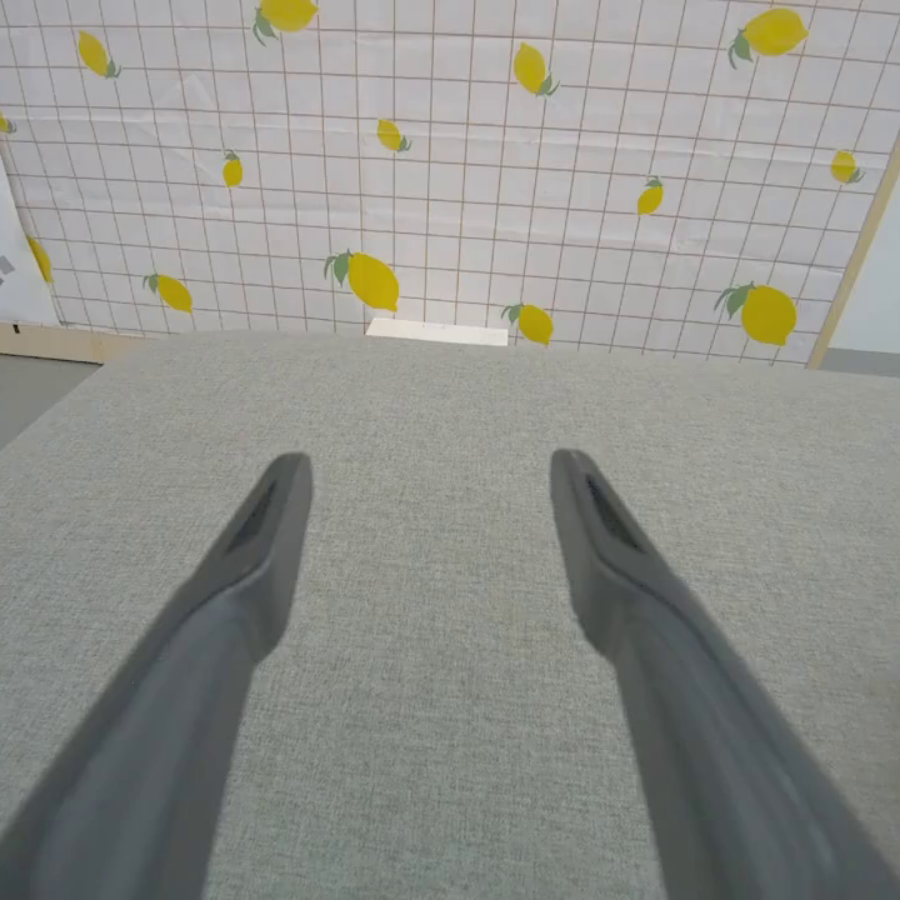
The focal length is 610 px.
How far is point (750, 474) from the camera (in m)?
0.312
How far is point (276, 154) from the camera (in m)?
0.872
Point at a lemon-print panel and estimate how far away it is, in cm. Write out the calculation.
Position in the image: (419, 161)
Endpoints: (10, 182), (893, 182)
Span in pixels = 893 - 10 = 883 px
Real span ~ 128.7 cm
Depth = focal length * real span / span in pixels = 610 * 128.7 / 883 = 88.9 cm
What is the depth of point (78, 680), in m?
0.223
